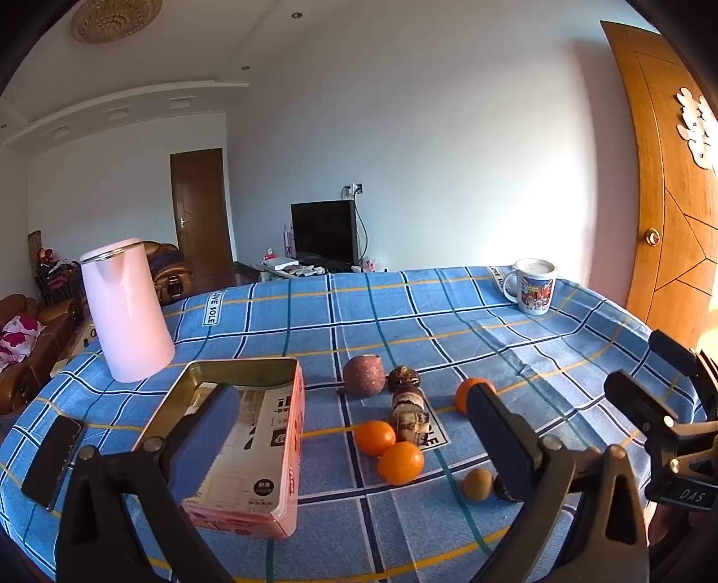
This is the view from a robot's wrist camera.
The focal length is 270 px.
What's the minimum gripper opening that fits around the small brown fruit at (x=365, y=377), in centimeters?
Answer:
4.6 centimeters
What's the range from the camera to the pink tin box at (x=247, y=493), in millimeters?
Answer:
186 millimeters
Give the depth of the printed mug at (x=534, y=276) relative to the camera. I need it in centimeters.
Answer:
44.1 centimeters
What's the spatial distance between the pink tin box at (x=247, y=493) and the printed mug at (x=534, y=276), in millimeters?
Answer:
557 millimeters
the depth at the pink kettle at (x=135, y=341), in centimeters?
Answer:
32.5 centimeters
